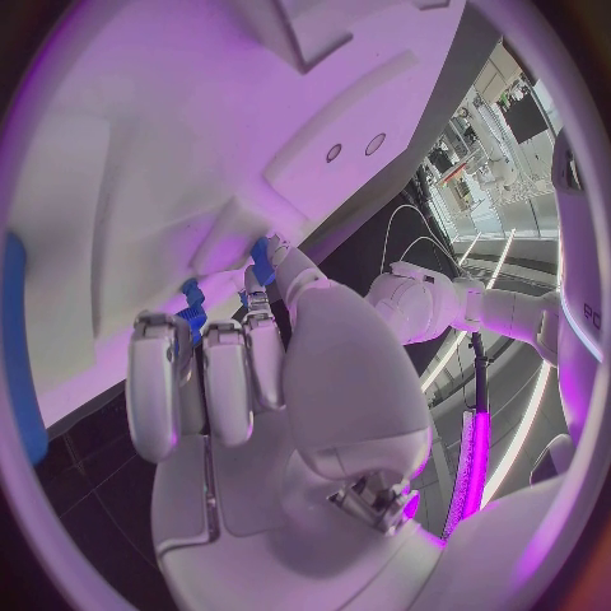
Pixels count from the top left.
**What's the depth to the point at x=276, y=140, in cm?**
Roughly 6.8 centimetres from the viewpoint.

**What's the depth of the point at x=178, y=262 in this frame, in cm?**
Looks like 9.1 centimetres.

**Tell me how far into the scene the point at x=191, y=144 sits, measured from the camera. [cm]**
Around 4.3 centimetres.

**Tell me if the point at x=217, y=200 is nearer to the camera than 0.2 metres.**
Yes

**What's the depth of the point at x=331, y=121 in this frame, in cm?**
The depth is 6.9 centimetres.

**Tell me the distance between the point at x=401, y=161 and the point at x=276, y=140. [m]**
Best guess: 0.267 metres.

